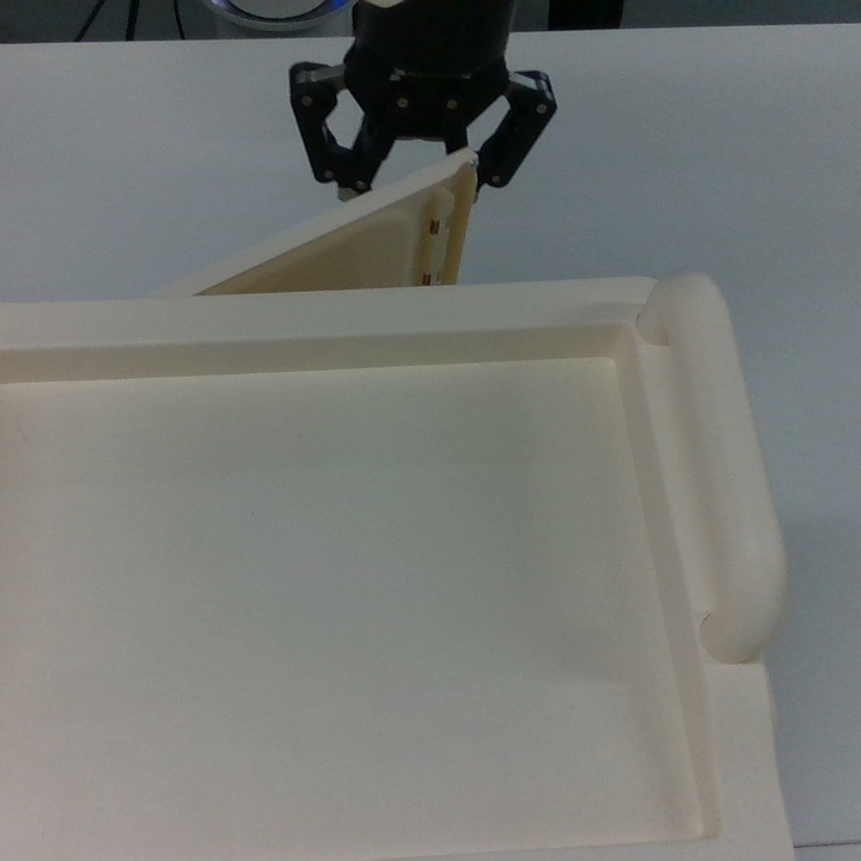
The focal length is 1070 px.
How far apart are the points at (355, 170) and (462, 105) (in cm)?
6.9
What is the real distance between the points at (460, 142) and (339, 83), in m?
0.07
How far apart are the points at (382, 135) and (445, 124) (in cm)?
3.3
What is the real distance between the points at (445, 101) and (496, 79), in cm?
2.9
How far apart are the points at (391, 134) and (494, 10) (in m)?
0.09
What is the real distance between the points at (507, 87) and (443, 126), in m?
0.04
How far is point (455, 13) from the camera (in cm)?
48.1
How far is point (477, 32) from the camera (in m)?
0.49
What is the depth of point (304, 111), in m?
0.54
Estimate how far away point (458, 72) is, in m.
0.51
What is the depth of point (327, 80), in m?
0.54
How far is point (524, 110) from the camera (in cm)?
55.7
